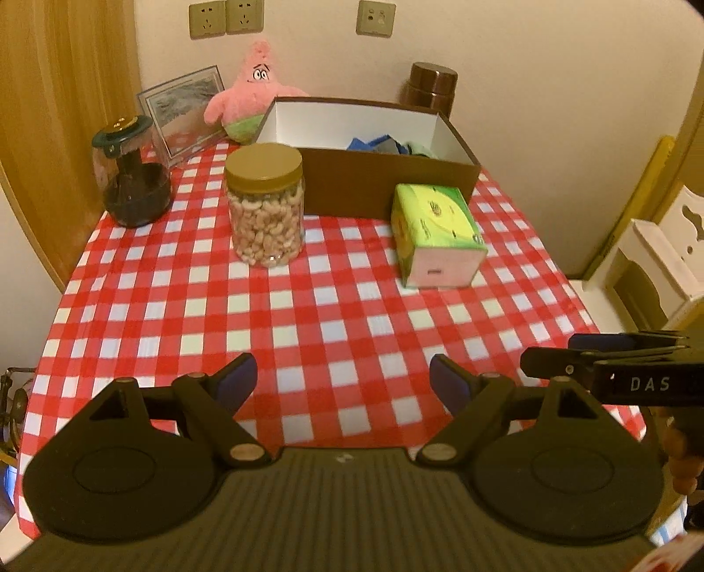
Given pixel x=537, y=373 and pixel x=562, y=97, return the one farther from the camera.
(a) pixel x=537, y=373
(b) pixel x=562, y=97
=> (b) pixel x=562, y=97
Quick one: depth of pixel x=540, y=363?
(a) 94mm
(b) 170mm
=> (b) 170mm
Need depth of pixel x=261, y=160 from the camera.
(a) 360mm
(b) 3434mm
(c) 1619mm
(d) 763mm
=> (a) 360mm
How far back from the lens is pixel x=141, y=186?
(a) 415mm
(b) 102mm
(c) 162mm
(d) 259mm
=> (a) 415mm
